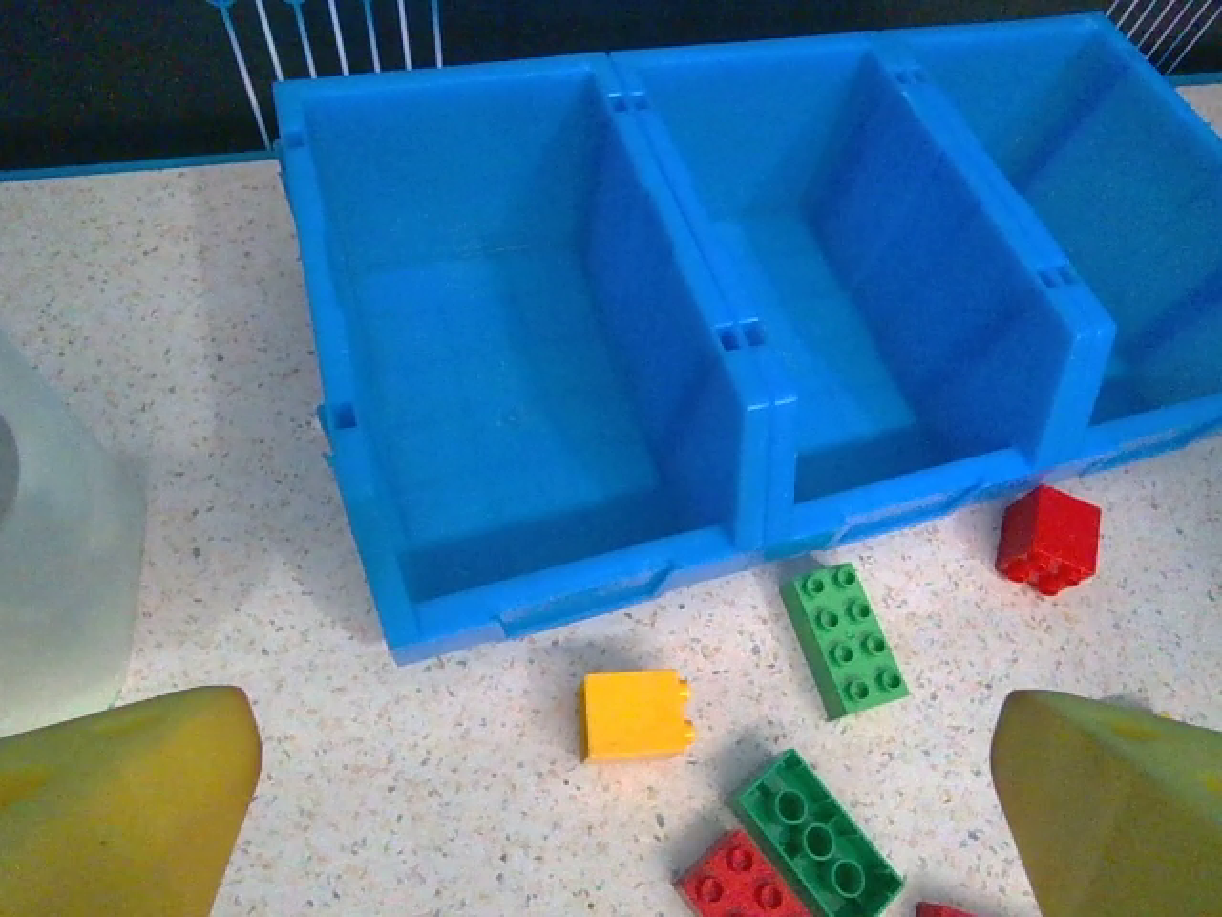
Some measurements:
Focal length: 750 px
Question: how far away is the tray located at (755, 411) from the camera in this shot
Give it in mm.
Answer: about 271mm

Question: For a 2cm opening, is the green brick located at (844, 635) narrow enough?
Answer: nope

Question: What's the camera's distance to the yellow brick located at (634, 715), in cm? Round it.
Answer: about 29cm

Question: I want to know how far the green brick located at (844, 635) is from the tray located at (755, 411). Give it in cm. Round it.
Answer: about 12cm

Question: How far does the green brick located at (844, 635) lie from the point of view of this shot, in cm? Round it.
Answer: about 33cm

